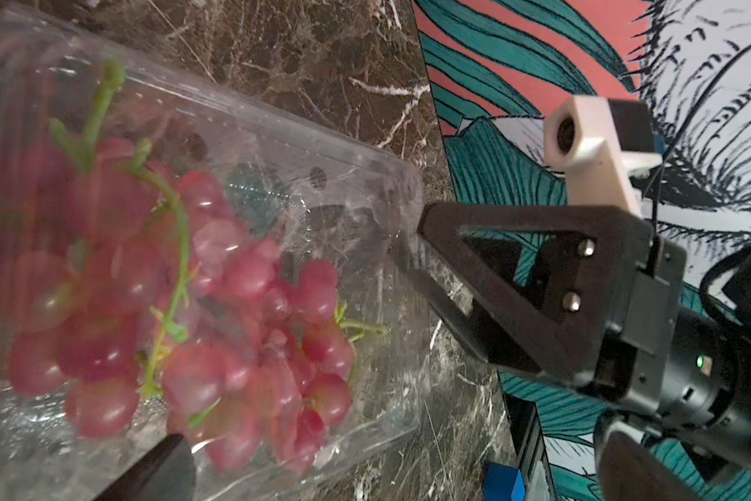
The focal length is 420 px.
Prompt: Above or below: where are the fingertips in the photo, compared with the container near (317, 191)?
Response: Below.

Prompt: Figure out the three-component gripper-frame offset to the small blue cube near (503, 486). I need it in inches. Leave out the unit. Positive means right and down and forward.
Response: [4.3, 12.4, 7.5]

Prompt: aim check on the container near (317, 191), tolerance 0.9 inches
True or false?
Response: False.

